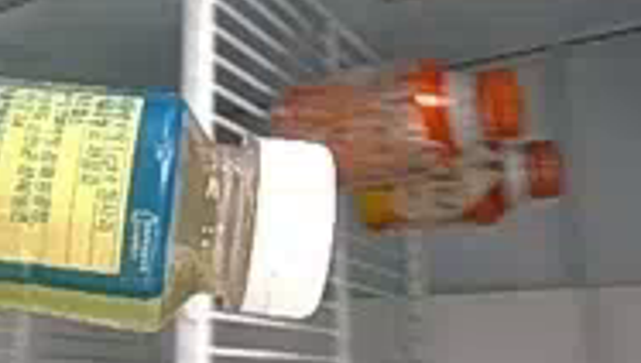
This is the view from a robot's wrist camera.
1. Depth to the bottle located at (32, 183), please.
Somewhere near 0.136 m.
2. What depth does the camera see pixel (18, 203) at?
That's 0.135 m.
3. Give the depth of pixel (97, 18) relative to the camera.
Its depth is about 0.544 m.
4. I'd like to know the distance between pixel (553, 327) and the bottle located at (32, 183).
0.534 m
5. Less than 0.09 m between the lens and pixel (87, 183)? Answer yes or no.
no
